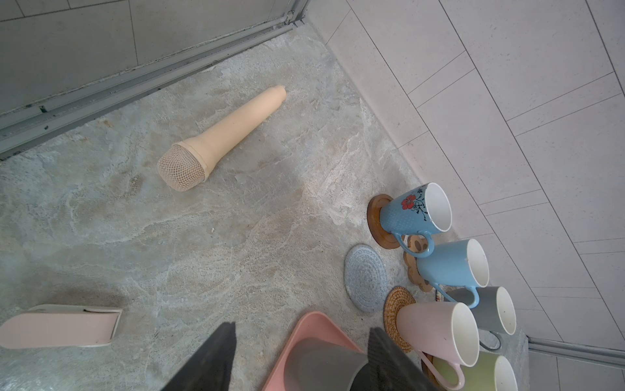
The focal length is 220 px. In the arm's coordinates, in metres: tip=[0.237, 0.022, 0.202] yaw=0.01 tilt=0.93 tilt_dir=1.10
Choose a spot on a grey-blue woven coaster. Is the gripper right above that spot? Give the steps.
Grey-blue woven coaster: at (365, 278)
Going straight down, the gripper lands at: (206, 305)
Gap right in the picture ≈ 0.262 m
Gap up in the picture ≈ 0.031 m
Picture right, in the arm's axes = (cos(yaw), sin(yaw)) = (cos(0.01), sin(0.01)) = (1.000, 0.010)
Picture up, in the arm's axes = (-sin(yaw), cos(yaw)) = (-0.010, 1.000)
Move = gap right · picture right + gap up · picture up = 0.262 · (1.000, 0.010) + 0.031 · (-0.010, 1.000) = (0.262, 0.034) m
Goal = tip + move = (0.237, 0.022) + (0.262, 0.034) = (0.499, 0.056) m
Distance to move = √(0.262² + 0.034²) = 0.264 m
Lined up (within 0.02 m)? 0.264 ≥ 0.02, so no
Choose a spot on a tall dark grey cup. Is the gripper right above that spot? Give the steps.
Tall dark grey cup: at (321, 365)
Going straight down, the gripper lands at: (206, 305)
Gap right in the picture ≈ 0.111 m
Gap up in the picture ≈ -0.057 m
Picture right, in the arm's axes = (cos(yaw), sin(yaw)) = (cos(0.01), sin(0.01)) = (1.000, 0.010)
Picture up, in the arm's axes = (-sin(yaw), cos(yaw)) = (-0.010, 1.000)
Move = gap right · picture right + gap up · picture up = 0.111 · (1.000, 0.010) + (-0.057) · (-0.010, 1.000) = (0.112, -0.056) m
Goal = tip + move = (0.237, 0.022) + (0.112, -0.056) = (0.349, -0.034) m
Distance to move = √(0.112² + (-0.056)²) = 0.125 m
Lined up (within 0.02 m)? 0.125 ≥ 0.02, so no
